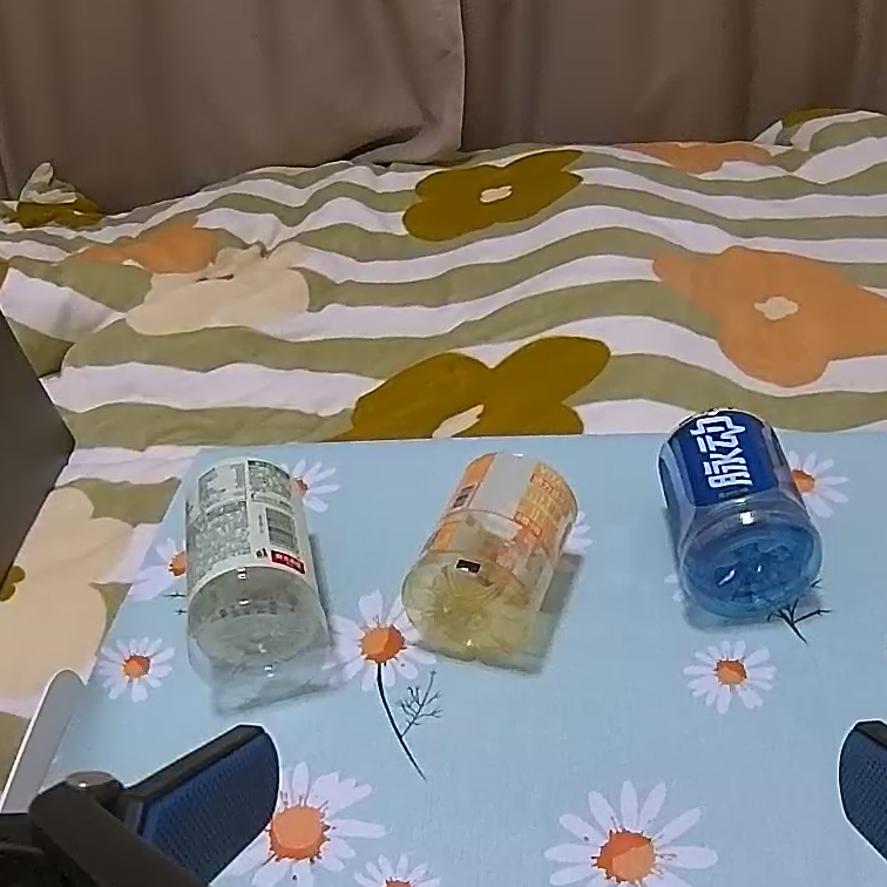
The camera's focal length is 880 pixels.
> If x increases rightward in the image, is the image x of the green-label cup @ [251, 560] minus the image x of the yellow cup @ [492, 556] negative or positive?
Negative
> Which direction, left or right, would you tug the green-label cup @ [251, 560] to get it farther from the middle of the image?
Left
> Turned upside down by a half turn, would the image show the blue cup @ [738, 503] in its right half?
No
> If I pad the canvas so the blue cup @ [738, 503] ends up centred, which side needs the extra padding, right or left?
Right
